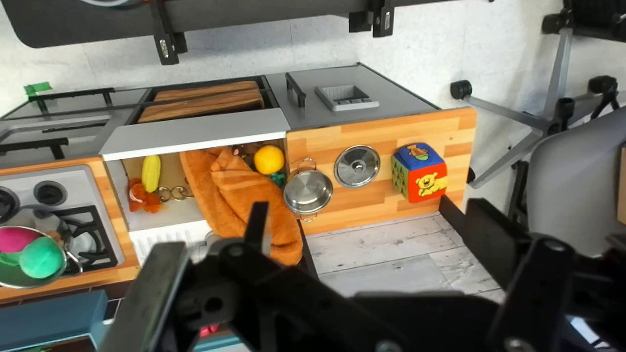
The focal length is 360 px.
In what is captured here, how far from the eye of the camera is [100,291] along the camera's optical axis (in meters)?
0.657

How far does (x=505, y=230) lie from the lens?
13.0 cm

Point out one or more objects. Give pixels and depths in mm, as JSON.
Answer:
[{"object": "pale wood-grained panel", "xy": [391, 254], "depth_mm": 699}]

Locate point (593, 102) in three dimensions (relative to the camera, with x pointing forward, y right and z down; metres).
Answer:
(1.141, 0.893, -0.235)

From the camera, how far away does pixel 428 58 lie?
1.194m

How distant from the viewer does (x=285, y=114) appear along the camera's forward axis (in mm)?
744

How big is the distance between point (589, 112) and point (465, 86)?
1.225ft

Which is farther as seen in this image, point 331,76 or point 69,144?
point 331,76

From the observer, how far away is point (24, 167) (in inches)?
23.14

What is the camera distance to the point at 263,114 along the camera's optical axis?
0.745 meters

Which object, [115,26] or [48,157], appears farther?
[48,157]

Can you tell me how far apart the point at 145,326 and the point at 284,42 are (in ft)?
3.571

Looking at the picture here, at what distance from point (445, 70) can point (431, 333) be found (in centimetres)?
128.4

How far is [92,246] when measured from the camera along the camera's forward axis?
650 millimetres

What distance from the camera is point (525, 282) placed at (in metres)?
0.091

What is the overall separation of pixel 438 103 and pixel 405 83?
0.157 meters

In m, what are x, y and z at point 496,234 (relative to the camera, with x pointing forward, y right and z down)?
(0.136, 0.070, 0.022)

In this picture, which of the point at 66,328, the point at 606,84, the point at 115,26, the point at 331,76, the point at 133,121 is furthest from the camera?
the point at 606,84
